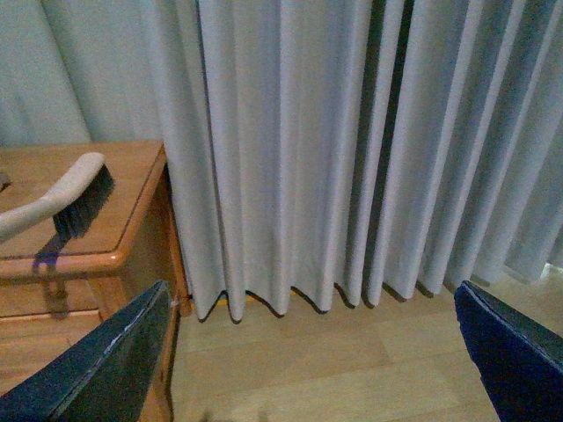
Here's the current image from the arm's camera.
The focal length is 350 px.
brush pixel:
(62, 200)
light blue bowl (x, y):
Not in view
